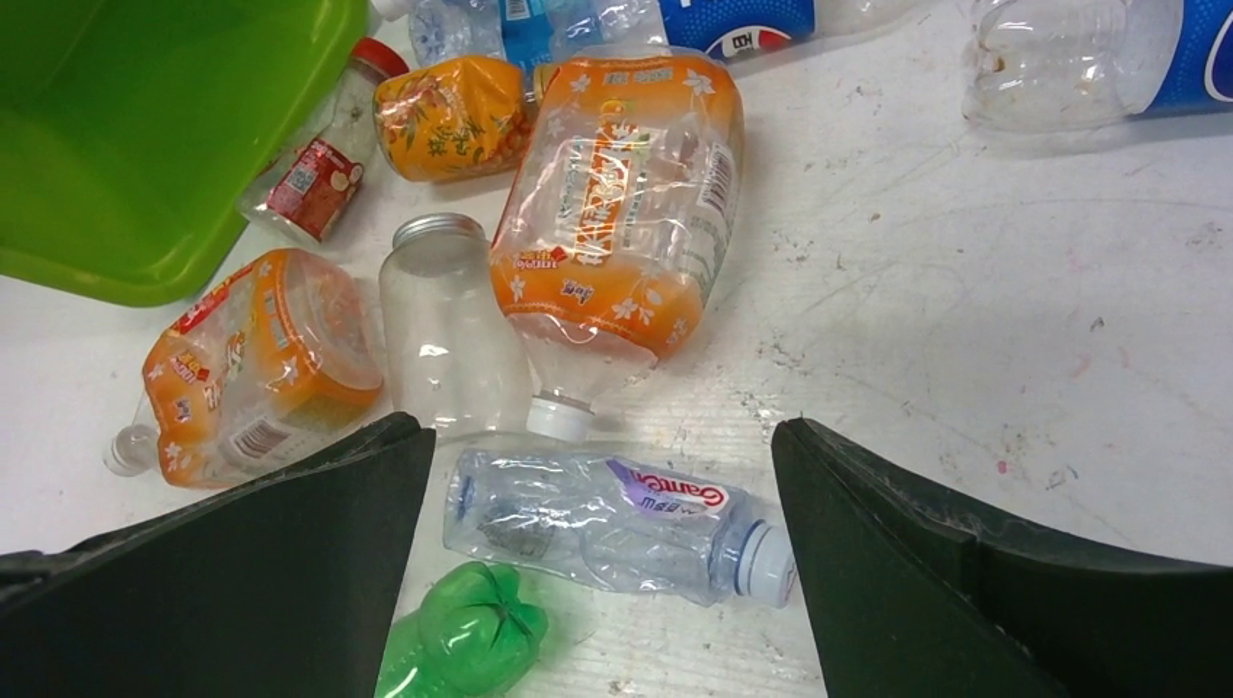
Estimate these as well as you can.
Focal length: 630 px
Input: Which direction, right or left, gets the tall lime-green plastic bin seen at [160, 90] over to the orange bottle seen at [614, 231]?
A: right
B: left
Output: A
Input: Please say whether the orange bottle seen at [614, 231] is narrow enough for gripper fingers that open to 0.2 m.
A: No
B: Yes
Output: B
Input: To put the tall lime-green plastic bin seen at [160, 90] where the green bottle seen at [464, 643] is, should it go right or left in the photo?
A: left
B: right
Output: B
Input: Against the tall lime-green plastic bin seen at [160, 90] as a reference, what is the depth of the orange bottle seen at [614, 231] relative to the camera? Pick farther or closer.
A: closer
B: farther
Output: A
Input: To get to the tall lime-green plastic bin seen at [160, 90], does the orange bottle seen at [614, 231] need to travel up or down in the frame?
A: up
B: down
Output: A
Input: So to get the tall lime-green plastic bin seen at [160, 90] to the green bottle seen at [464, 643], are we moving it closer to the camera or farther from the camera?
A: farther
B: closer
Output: B
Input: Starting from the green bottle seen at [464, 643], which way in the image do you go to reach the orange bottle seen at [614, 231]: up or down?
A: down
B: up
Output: B
